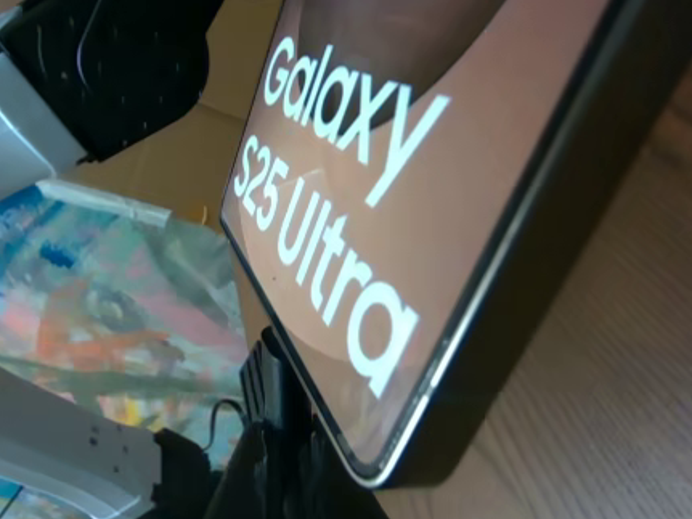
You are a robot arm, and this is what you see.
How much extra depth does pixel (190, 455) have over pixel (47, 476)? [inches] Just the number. 4.1
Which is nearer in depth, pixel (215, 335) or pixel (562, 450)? pixel (562, 450)
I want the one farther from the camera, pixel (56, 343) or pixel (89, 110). pixel (56, 343)
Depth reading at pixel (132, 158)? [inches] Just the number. 32.2
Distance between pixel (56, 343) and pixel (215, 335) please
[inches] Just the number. 12.9
